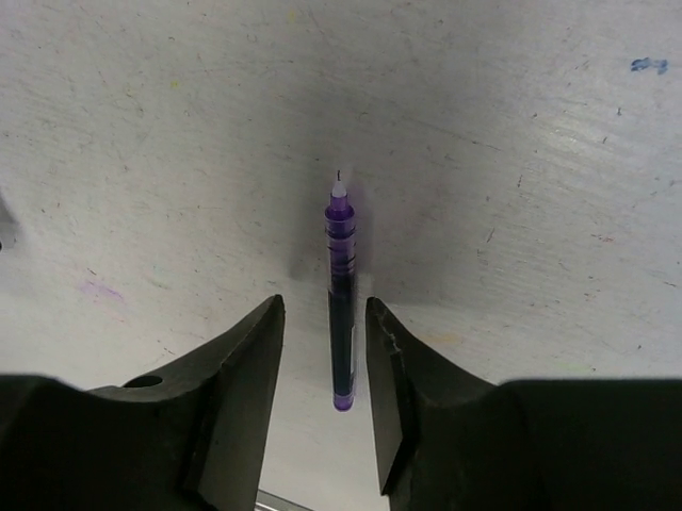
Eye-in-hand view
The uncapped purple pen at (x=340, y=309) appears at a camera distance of 0.149 m.
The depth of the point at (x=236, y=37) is 0.107 m.
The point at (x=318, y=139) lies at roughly 0.119 m from the camera.
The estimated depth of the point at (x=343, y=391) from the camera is 0.183 m.
